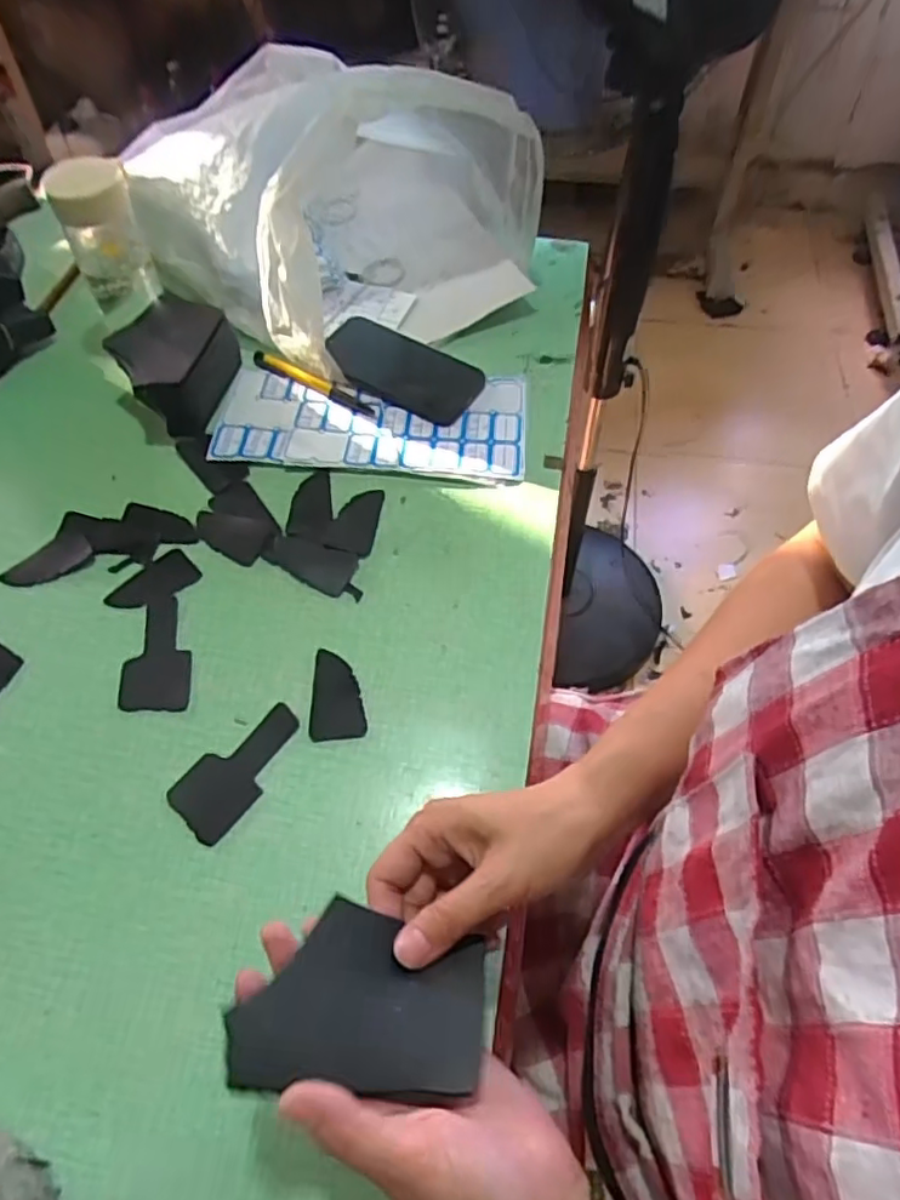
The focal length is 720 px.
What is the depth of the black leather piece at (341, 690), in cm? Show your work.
Edge pixels: (326, 649), (326, 742)
Real size across the view ≈ 6.3 cm
Size in the image = 742 - 649 = 93 px
Depth = focal length * real size / size in the image = 720 * 6.3 / 93 = 48.8 cm
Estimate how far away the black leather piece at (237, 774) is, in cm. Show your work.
Edge pixels: (293, 714), (185, 823)
Real size across the view ≈ 9.6 cm
Size in the image = sqrt((293 - 185)^2 + (823 - 714)^2) = 153 px
Depth = focal length * real size / size in the image = 720 * 9.6 / 153 = 45.2 cm
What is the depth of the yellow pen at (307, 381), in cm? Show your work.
Edge pixels: (253, 355), (376, 413)
Real size across the view ≈ 12.1 cm
Size in the image = sqrt((376 - 253)^2 + (413 - 355)^2) = 136 px
Depth = focal length * real size / size in the image = 720 * 12.1 / 136 = 64.1 cm
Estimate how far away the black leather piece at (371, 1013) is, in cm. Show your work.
Edge pixels: (223, 1016), (483, 1016)
Real size across the view ≈ 11.5 cm
Size in the image = 483 - 223 = 260 px
Depth = focal length * real size / size in the image = 720 * 11.5 / 260 = 31.8 cm
